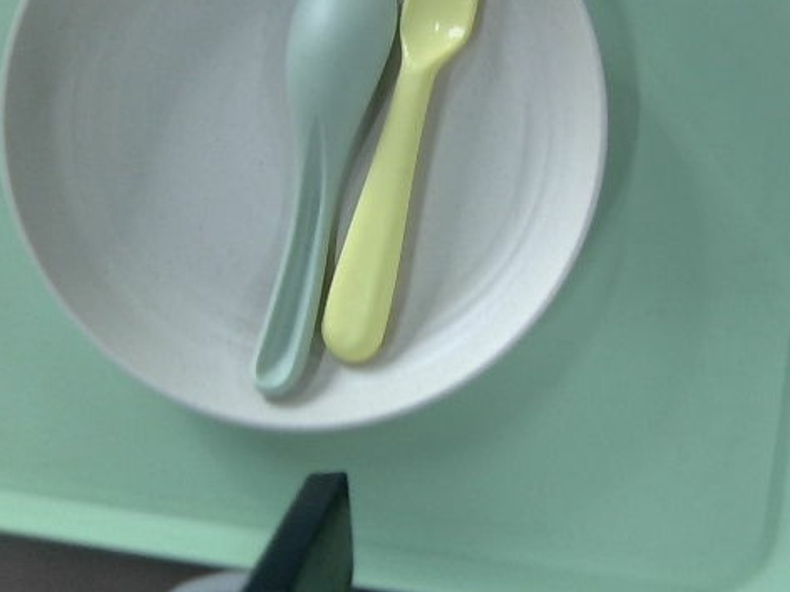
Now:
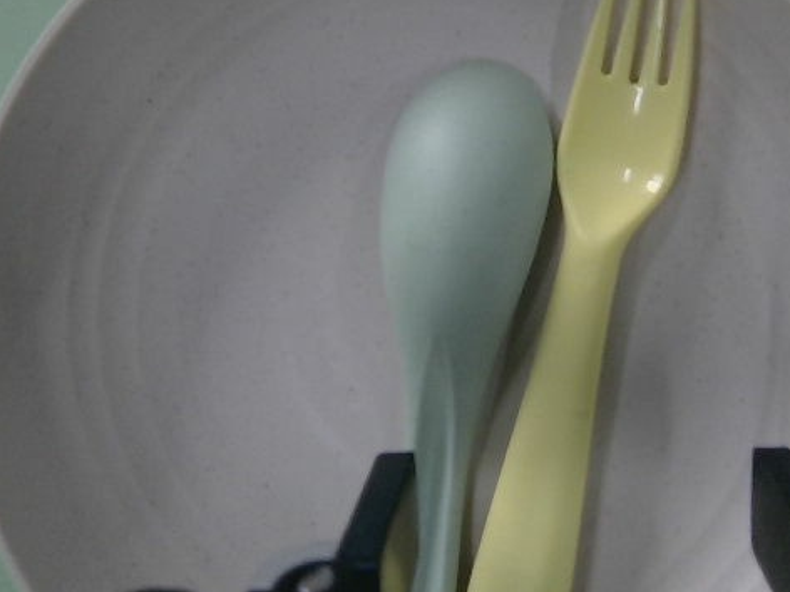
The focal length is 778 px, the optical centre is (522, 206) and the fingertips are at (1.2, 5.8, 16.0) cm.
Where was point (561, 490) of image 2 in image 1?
[391, 223]
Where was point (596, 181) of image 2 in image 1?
[422, 32]
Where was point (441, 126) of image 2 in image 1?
out of view
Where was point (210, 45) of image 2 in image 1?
out of view
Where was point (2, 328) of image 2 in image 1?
[30, 108]
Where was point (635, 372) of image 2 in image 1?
[441, 155]
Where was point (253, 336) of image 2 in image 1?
[198, 126]
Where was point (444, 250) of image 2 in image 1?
[323, 59]
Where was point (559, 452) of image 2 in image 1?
[391, 197]
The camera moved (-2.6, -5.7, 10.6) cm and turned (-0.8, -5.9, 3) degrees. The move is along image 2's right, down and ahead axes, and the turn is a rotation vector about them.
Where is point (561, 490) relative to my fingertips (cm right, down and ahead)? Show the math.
Match in image 1: (391, 223)
Lens distortion: small
With the camera's turn undone = (391, 223) rotated by (0.8, 5.9, -3) degrees = (473, 217)
Parallax in y = 217 - 490 = -273 px
Pixels from centre = 217 - 206 = 11 px
Depth = (focal length * move down - pixels from centre * move ahead) / parallax = (778 * (-5.7) - 11 * 10.6) / (-273) = (-4434.6 - 116.6) / (-273) = -4551.2 / (-273) = 16.7 cm
Right of the camera = (x - centre x) * depth / focal length = (561 - 522) * 16.7 / 778 = 0.8 cm
Down from the camera = (y - centre y) * depth / focal length = (490 - 206) * 16.7 / 778 = 6.1 cm
From the fingertips = (right, down, depth) - fingertips = (0.8, 6.1, 16.7) - (1.2, 5.8, 16.0) = (-0.4, 0.3, 0.7) cm
Between the fingers? maybe
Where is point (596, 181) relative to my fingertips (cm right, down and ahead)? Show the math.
Match in image 1: (422, 32)
Lens distortion: small
With the camera's turn undone = (422, 32) rotated by (0.8, 5.9, -3) degrees = (493, 25)
Parallax in y = 25 - 181 = -156 px
Pixels from centre = 25 - 206 = -181 px
Depth = (focal length * move down - pixels from centre * move ahead) / parallax = (778 * (-5.7) - (-181) * 10.6) / (-156) = (-4434.6 - (-1918.6)) / (-156) = -2516 / (-156) = 16.1 cm
Right of the camera = (x - centre x) * depth / focal length = (596 - 522) * 16.1 / 778 = 1.5 cm
Down from the camera = (y - centre y) * depth / focal length = (181 - 206) * 16.1 / 778 = -0.5 cm
From the fingertips = (right, down, depth) - fingertips = (1.5, -0.5, 16.1) - (1.2, 5.8, 16.0) = (0.3, -6.3, 0.1) cm
Between the fingers? no
